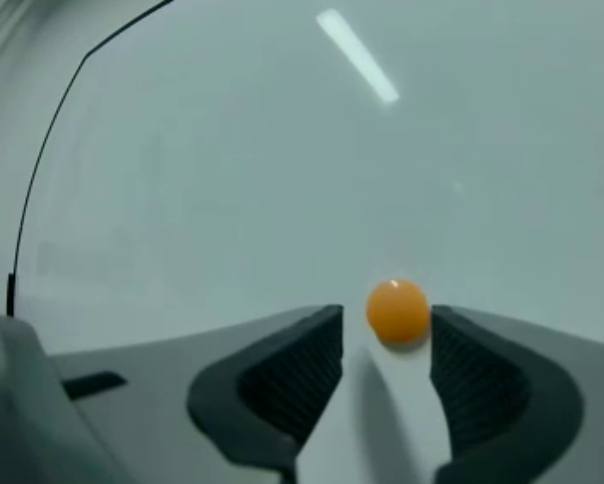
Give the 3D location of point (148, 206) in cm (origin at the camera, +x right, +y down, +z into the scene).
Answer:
(-13.4, -2.5, 22.3)

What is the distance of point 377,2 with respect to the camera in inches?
5.67

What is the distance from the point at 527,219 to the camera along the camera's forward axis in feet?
0.308

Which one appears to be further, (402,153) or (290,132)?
(290,132)

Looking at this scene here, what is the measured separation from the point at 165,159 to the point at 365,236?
0.190 m

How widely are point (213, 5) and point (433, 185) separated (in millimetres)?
353

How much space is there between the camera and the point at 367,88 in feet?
0.460

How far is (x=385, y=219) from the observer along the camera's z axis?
128 mm

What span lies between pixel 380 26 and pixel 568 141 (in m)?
0.154

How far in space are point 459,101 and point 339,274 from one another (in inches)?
4.70

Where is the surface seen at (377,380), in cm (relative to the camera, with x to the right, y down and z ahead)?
(3.3, 7.1, 12.4)

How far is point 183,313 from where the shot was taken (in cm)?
18.7

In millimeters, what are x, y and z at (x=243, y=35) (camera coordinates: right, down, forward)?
(-70, -191, 206)

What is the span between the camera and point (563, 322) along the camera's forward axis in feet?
0.273

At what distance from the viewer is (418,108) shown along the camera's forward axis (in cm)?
12.4

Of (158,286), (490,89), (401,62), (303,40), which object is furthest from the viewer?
(158,286)

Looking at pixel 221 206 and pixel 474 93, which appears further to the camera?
pixel 221 206

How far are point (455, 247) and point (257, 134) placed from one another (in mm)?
147

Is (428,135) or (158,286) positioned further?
(158,286)

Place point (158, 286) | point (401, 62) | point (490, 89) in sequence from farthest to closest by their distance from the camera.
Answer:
point (158, 286), point (401, 62), point (490, 89)

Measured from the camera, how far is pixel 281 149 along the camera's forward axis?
0.164 m

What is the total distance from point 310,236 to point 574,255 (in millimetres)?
139

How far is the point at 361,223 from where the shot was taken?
0.440 ft
